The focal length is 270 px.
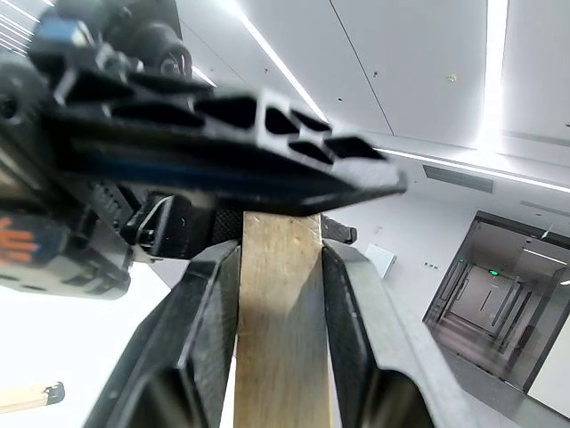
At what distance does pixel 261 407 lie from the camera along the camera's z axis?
0.083 m

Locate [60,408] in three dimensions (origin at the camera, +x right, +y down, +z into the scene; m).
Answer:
(-0.234, 0.188, 0.280)

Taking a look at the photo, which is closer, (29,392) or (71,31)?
(71,31)

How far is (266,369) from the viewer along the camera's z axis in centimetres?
8.4

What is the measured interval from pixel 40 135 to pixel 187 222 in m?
0.072

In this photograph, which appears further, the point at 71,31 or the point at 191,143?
the point at 71,31

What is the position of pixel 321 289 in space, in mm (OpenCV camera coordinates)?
(13, 21, 93)

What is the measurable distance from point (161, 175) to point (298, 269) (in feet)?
0.169

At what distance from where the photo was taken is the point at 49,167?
7.1 cm

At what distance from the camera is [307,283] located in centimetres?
9.2

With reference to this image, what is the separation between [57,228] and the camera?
0.073 metres

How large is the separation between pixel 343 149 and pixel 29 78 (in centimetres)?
8.2

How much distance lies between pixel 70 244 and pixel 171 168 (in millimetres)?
37

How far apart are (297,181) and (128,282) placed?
81 mm

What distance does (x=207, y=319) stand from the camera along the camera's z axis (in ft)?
0.207

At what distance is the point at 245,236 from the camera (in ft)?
0.312

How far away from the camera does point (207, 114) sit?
0.234ft

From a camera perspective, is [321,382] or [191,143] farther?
[321,382]

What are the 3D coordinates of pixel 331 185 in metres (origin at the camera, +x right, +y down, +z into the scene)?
(0.012, -0.011, 0.067)

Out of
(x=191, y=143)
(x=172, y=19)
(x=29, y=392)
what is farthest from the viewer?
(x=29, y=392)

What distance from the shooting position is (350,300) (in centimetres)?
6.6

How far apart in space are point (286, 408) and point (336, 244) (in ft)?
0.177

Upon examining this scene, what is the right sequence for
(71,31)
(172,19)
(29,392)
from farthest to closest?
1. (29,392)
2. (172,19)
3. (71,31)
